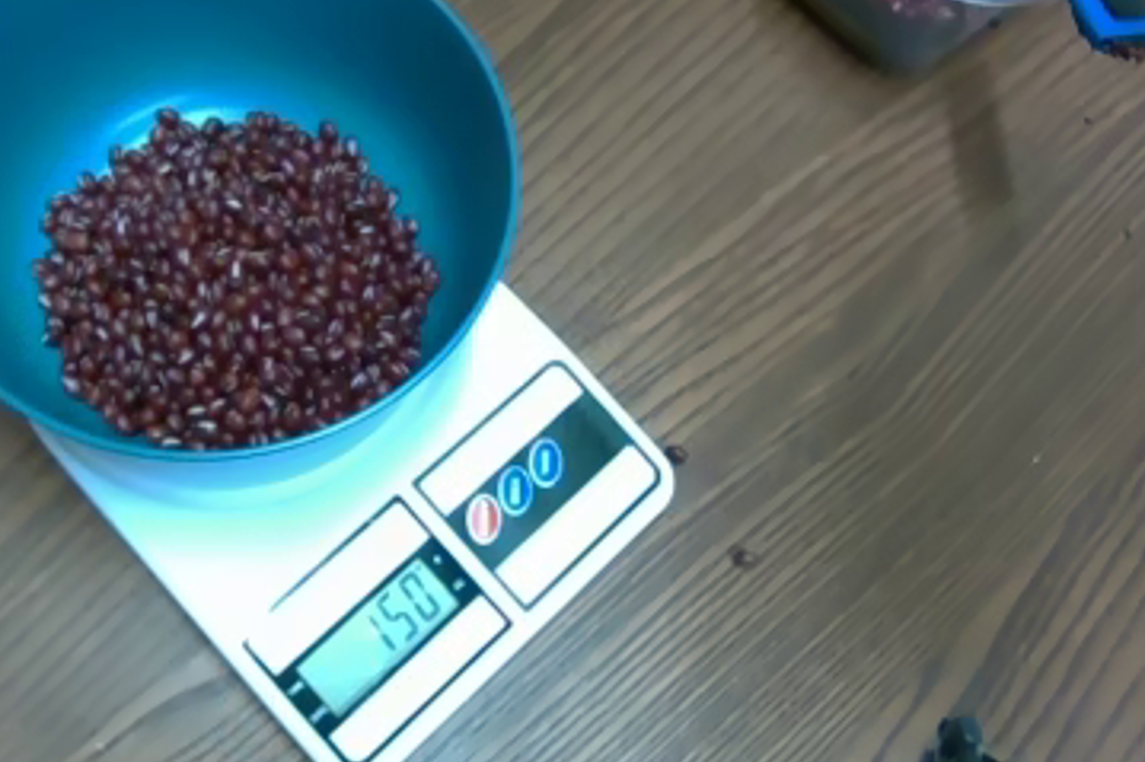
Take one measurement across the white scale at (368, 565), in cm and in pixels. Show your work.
Actual span ~ 15.1 cm
Edges: (194, 621), (538, 320)
Span in the image = sqrt((538 - 194)**2 + (621 - 320)**2) = 457 px
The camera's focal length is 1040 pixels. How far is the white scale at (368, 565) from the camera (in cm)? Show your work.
Depth = focal length * actual span / span in the image = 1040 * 15.1 / 457 = 34.4 cm
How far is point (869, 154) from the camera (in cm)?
41.8
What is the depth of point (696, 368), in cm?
38.2
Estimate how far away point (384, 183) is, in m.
0.345
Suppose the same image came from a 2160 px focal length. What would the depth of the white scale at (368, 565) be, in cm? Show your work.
Depth = focal length * actual span / span in the image = 2160 * 15.1 / 457 = 71.4 cm
